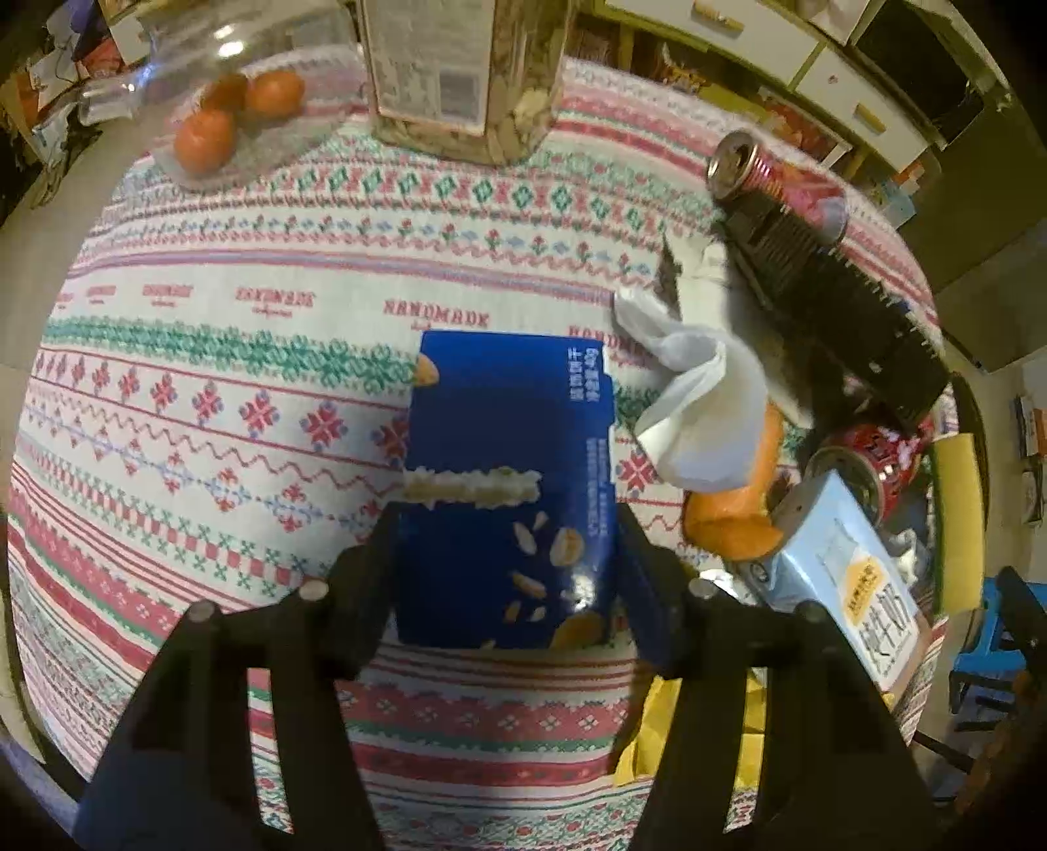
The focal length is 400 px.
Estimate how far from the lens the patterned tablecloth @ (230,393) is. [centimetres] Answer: around 13.0 centimetres
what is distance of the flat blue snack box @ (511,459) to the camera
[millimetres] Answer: around 106 millimetres
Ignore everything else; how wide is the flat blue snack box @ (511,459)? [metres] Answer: around 0.057 metres
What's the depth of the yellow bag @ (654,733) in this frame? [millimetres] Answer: around 101 millimetres
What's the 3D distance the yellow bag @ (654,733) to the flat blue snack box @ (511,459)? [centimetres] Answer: around 11.4 centimetres
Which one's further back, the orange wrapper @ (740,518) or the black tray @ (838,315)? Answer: the orange wrapper
